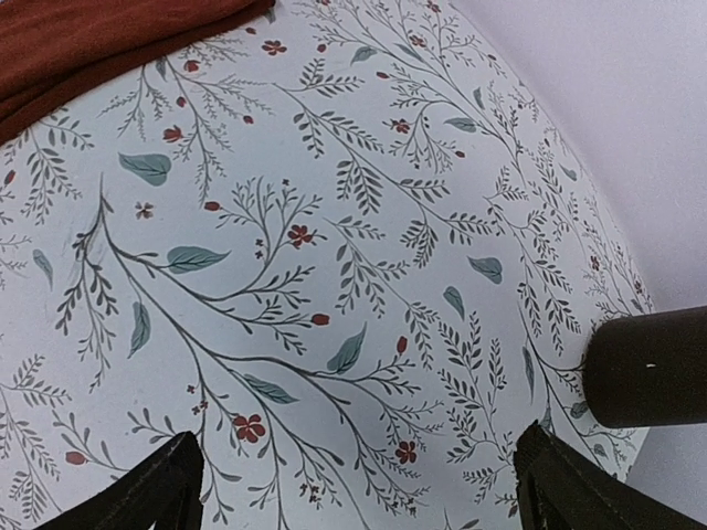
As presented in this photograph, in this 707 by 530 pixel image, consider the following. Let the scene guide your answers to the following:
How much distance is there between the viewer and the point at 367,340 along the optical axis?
0.205 meters

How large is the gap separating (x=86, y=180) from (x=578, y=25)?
0.424m

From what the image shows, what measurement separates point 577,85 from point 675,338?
0.865 ft

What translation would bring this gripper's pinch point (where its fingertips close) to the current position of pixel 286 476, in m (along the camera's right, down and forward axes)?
(-0.037, 0.057, 0.076)

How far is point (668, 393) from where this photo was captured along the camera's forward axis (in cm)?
18.9

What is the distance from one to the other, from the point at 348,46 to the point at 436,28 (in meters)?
0.113

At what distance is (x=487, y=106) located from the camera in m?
0.298

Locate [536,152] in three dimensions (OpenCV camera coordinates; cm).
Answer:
(16.6, -10.1, 30.8)

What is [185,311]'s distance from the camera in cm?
17.3

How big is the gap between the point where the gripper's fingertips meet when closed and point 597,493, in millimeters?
61

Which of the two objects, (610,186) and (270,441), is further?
(610,186)

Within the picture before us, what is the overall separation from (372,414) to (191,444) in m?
0.124

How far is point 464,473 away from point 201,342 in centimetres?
17.5

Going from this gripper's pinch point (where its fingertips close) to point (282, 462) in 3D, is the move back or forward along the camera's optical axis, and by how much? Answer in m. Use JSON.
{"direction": "forward", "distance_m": 0.078}

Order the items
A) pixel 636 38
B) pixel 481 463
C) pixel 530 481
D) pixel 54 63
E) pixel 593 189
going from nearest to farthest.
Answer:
1. pixel 530 481
2. pixel 54 63
3. pixel 481 463
4. pixel 636 38
5. pixel 593 189

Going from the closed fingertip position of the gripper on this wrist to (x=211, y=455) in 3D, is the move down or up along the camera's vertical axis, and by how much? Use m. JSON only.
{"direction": "down", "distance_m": 0.042}

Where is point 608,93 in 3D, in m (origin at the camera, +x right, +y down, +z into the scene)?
(0.253, -0.170, 0.292)

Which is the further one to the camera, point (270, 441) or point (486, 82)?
point (486, 82)

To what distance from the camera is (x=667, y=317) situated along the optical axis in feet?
0.709

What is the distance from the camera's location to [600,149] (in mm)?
332

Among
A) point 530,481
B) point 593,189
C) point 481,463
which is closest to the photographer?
point 530,481

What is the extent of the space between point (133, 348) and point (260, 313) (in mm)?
68

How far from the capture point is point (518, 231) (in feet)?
0.890

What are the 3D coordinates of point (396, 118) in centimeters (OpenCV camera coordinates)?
(2.9, -10.2, 25.3)

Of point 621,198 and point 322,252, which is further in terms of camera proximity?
point 621,198

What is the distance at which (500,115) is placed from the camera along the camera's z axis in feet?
0.992

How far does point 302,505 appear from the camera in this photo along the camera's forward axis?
168 millimetres
